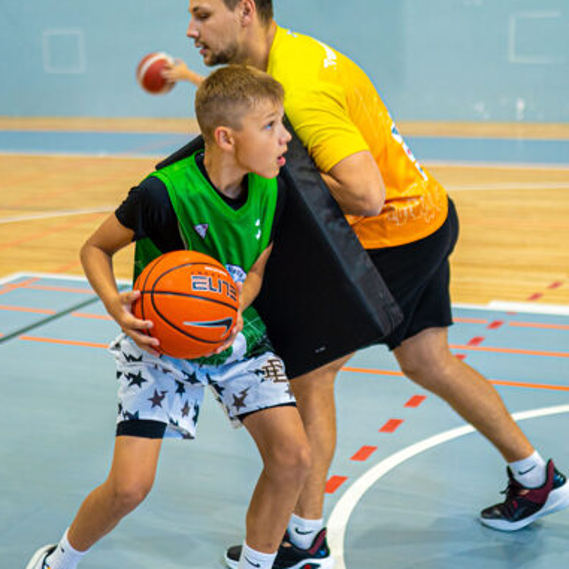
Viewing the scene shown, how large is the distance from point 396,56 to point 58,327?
9.31m

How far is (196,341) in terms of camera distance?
2.45 metres

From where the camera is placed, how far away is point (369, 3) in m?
13.9

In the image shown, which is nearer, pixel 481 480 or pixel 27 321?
pixel 481 480

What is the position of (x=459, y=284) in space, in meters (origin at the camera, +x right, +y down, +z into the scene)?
(0.98, 0.00, 6.25)

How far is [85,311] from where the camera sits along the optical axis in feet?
18.9

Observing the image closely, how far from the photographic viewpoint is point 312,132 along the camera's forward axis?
272cm

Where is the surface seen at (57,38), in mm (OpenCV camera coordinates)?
(-3194, -3468, 15400)

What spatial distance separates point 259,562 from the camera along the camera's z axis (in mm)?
2700

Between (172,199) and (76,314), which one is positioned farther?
(76,314)

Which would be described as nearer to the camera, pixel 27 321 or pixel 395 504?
pixel 395 504

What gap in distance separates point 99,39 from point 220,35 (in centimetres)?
1290

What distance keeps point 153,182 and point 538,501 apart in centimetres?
154

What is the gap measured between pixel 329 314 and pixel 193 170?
542 millimetres

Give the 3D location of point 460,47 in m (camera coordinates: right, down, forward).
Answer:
(2.17, -2.92, 13.64)

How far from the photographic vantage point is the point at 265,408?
261 centimetres

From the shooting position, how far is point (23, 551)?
3169mm

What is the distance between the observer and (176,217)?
8.43ft

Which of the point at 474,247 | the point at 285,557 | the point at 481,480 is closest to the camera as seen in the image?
the point at 285,557

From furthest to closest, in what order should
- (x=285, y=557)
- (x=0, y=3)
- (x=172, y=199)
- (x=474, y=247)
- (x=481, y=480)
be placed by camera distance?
1. (x=0, y=3)
2. (x=474, y=247)
3. (x=481, y=480)
4. (x=285, y=557)
5. (x=172, y=199)

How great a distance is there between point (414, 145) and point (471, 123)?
196 cm

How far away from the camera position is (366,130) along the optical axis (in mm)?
2893

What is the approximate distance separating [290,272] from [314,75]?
50cm
